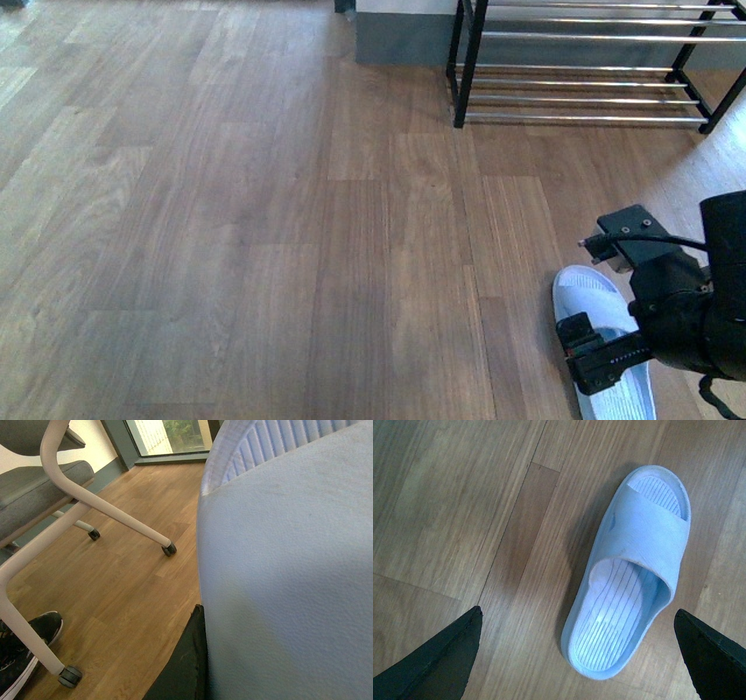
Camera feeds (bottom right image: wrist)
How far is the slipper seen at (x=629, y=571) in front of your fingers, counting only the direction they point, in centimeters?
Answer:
~14.4 cm
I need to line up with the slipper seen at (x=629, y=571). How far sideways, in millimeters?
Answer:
Right by 70 mm
